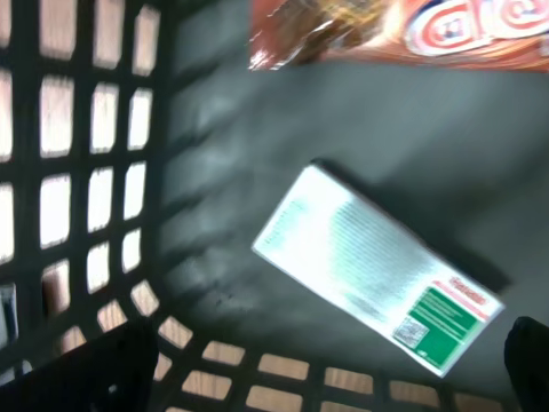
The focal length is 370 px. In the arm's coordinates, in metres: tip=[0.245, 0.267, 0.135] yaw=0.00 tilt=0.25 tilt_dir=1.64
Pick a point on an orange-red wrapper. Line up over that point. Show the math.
Orange-red wrapper: at (548, 36)
Where the gripper would land: (330, 233)
Offset right in the picture ≈ 0.093 m
Offset up in the picture ≈ 0.093 m
Picture right, in the arm's axes = (cos(yaw), sin(yaw)) = (cos(0.00), sin(0.00)) = (1.000, 0.000)
Picture up, in the arm's axes = (-sin(yaw), cos(yaw)) = (0.000, 1.000)
Move = offset right · picture right + offset up · picture up = 0.093 · (1.000, 0.000) + 0.093 · (0.000, 1.000) = (0.093, 0.093) m
New position = tip + move = (0.245, 0.267) + (0.093, 0.093) = (0.338, 0.360) m
Distance to move = √(0.093² + 0.093²) = 0.132 m
Lined up before moving (within 0.02 m)? 0.132 ≥ 0.02, so no
